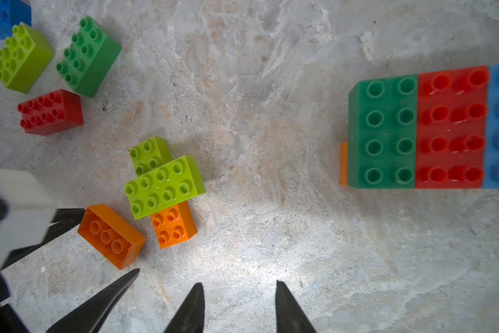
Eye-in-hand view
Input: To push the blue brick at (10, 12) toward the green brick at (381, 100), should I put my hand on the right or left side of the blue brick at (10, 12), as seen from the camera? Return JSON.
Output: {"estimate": "left"}
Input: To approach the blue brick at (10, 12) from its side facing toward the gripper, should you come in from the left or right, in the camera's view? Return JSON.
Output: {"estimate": "right"}
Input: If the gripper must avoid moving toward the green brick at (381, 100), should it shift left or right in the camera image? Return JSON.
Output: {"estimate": "left"}
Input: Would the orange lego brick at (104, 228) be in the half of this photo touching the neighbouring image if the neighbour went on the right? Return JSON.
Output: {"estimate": "no"}
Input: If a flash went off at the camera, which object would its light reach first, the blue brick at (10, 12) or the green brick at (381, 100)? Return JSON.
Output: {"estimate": "the green brick"}
